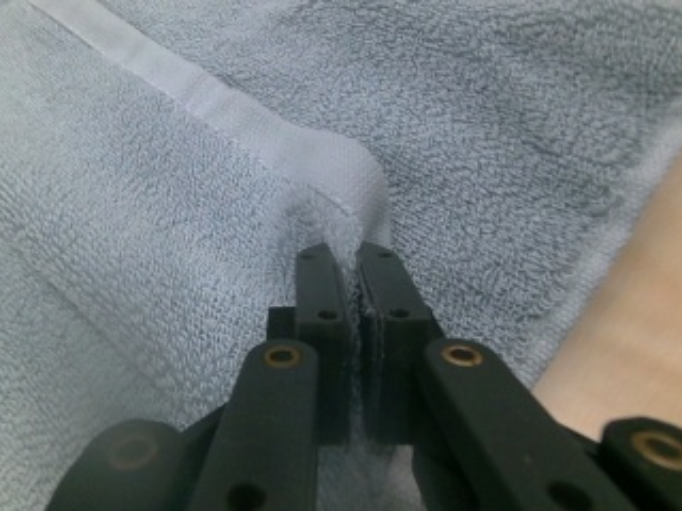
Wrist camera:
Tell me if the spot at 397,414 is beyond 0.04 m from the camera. yep
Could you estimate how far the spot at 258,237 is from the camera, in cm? 12.8 cm
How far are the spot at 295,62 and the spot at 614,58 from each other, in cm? 9.6 cm
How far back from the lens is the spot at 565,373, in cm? 9.7 cm
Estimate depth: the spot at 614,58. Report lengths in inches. 4.9 in
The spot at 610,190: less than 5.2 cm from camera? nope
